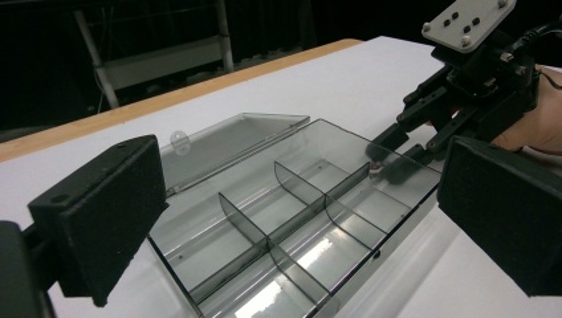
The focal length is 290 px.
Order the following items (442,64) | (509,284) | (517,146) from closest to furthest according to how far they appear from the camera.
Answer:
(509,284)
(517,146)
(442,64)

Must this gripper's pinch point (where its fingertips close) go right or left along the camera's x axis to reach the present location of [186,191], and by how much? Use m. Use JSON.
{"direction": "left", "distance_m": 0.075}

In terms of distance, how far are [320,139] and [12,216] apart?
291 mm

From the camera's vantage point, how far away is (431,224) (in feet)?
0.757

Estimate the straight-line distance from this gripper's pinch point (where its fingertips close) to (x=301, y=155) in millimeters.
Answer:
183

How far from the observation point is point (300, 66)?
547 millimetres

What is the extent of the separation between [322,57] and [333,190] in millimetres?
425

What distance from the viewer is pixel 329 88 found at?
1.503 ft

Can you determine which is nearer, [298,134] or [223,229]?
[223,229]

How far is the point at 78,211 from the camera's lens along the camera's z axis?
58mm

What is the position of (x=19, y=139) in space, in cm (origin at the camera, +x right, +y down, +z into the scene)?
(-36.9, -2.7, 40.2)

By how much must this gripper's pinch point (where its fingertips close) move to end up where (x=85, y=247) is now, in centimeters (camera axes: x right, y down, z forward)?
(-4.6, 2.3, -4.8)

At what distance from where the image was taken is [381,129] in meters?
0.350

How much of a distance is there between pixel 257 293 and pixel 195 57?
1.885 m

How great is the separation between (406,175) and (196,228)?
0.175 meters

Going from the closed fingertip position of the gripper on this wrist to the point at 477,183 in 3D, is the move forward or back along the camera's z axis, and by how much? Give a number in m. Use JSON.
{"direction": "back", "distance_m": 0.031}

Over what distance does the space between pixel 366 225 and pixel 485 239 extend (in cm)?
13.2

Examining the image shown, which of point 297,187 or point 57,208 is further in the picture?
point 297,187

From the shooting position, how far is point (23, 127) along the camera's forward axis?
1592 mm

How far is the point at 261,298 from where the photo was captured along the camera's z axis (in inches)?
7.32

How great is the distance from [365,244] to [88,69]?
193.9cm

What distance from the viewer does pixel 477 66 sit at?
216 millimetres

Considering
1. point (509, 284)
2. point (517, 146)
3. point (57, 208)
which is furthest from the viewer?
point (517, 146)

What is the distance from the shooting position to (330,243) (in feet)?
0.718

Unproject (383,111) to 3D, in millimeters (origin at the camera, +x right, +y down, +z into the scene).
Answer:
(137, -63, 385)

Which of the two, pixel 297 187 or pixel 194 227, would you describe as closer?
pixel 194 227

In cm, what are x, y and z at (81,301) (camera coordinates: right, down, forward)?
(-13.4, 9.5, 19.1)
